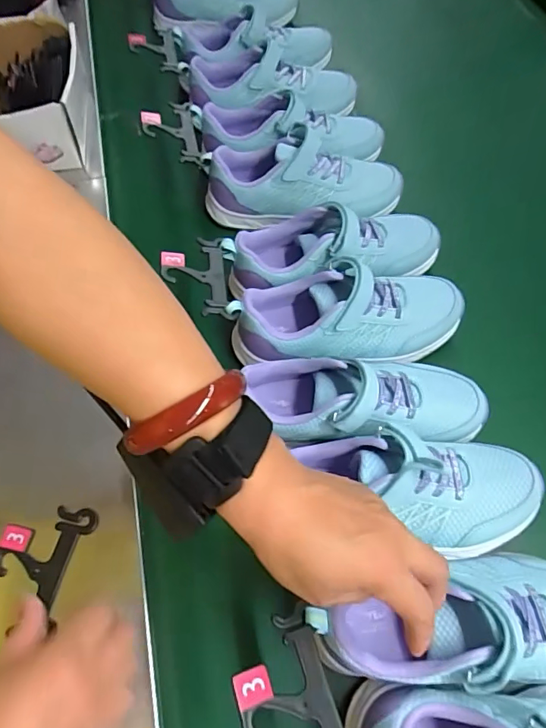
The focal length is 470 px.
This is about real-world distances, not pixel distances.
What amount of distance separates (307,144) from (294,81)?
6.62 inches

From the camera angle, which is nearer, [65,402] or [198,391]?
[198,391]

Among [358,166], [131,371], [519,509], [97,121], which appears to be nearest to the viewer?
[131,371]

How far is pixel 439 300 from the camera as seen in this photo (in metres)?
0.478

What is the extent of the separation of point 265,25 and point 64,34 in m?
0.267

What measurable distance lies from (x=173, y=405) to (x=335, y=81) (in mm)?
599

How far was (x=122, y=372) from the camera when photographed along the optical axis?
21.7 centimetres

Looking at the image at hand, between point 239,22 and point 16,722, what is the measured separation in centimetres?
76.9

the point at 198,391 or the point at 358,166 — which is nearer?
the point at 198,391

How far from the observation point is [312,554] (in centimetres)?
23.4

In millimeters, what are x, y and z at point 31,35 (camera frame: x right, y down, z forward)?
(-312, -424, 606)

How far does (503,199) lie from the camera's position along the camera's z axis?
49.26 inches

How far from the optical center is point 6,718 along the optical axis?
0.251 metres

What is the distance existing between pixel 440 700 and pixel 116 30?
44.97 inches

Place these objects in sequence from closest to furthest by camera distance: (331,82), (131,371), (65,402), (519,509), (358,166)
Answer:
(131,371) < (519,509) < (65,402) < (358,166) < (331,82)

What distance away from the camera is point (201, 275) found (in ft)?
1.483

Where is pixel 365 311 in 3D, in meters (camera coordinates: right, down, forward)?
(0.089, -0.050, 0.450)

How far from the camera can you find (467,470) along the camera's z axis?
1.267 feet

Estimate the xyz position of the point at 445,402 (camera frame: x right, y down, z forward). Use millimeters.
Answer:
(158, 36, 430)

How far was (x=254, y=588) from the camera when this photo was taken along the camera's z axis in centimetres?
40.2

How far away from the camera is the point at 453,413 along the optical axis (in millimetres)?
424

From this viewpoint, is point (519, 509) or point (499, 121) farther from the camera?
point (499, 121)

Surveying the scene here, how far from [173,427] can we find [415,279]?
0.351 meters
